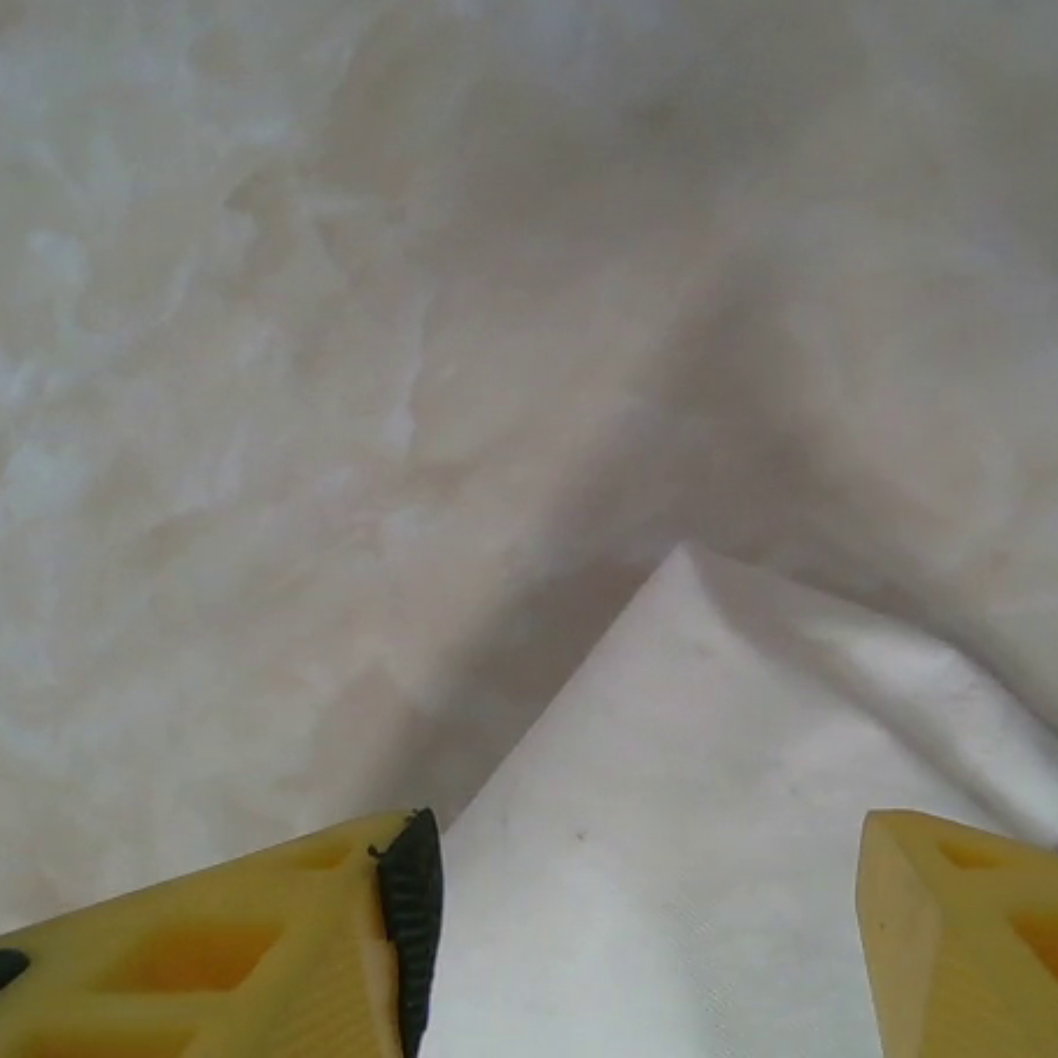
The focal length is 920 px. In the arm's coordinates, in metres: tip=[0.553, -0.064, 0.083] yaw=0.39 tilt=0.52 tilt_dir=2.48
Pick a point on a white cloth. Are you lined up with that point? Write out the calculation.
White cloth: pixel (690, 756)
Spot straight below the gripper: (735, 730)
Error right in the picture ~ -0.007 m
Error up in the picture ~ -0.005 m
Picture right, in the arm's axes = (cos(yaw), sin(yaw)) = (cos(0.39), sin(0.39)) = (0.925, 0.380)
Picture up, in the arm's axes = (-sin(yaw), cos(yaw)) = (-0.380, 0.925)
Move = error right * picture right + error up * picture up = -0.007 * (0.925, 0.380) + (-0.005) * (-0.380, 0.925) = (-0.005, -0.007) m
Goal = tip + move = (0.553, -0.064) + (-0.005, -0.007) = (0.548, -0.071) m
Distance to move = sqrt((-0.005)**2 + (-0.007)**2) = 0.009 m
Lined up (within 0.02 m)? 0.009 < 0.02, so yes
